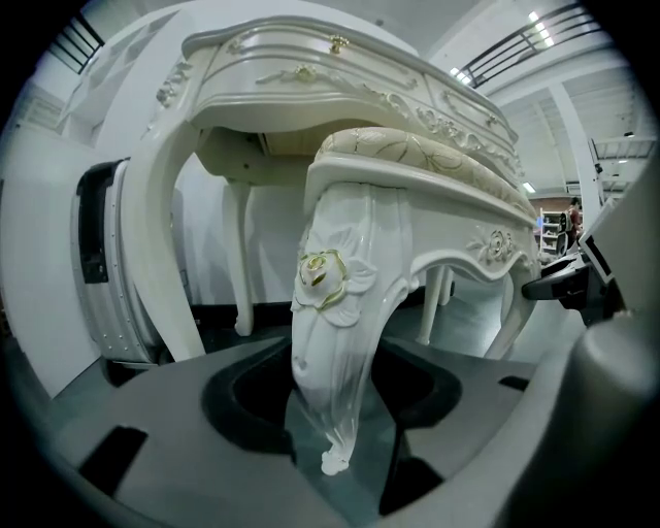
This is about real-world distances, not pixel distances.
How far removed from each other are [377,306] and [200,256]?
696mm

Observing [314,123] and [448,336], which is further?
[448,336]

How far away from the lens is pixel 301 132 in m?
0.314

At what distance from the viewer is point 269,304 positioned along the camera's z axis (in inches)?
23.01

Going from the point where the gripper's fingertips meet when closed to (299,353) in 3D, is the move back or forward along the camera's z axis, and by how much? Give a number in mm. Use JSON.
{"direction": "back", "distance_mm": 43}

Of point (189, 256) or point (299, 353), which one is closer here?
point (299, 353)

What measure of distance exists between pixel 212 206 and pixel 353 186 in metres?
0.645

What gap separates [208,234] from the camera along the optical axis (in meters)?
0.502

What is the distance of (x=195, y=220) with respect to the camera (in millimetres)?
482

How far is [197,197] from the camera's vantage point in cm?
46.9

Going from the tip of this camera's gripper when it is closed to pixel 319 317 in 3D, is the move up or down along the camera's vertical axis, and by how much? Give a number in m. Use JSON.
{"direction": "up", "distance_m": 0.030}

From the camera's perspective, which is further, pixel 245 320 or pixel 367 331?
pixel 245 320

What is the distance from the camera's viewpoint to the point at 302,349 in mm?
66

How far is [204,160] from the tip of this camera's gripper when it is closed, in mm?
402

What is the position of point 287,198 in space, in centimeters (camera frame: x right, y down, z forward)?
(-16.5, -23.4, 54.1)

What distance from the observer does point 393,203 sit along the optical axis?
0.069 m

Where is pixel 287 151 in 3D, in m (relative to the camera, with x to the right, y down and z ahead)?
(-0.130, -0.323, 0.390)

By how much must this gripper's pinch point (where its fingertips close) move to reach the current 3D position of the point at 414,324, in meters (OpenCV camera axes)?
(0.335, 0.209, 0.471)

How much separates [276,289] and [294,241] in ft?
0.656

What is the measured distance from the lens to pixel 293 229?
56.6cm

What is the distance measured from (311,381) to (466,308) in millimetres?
915

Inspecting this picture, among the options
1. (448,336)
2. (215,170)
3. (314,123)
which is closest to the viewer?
(314,123)

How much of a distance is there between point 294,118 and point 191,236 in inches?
23.99

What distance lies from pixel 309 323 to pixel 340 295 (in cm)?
1.9

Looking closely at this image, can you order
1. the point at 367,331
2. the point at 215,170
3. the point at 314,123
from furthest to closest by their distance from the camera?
the point at 215,170
the point at 314,123
the point at 367,331

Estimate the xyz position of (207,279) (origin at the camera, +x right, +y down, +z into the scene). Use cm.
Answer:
(-49.6, 7.4, 52.6)

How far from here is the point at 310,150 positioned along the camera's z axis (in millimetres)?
394
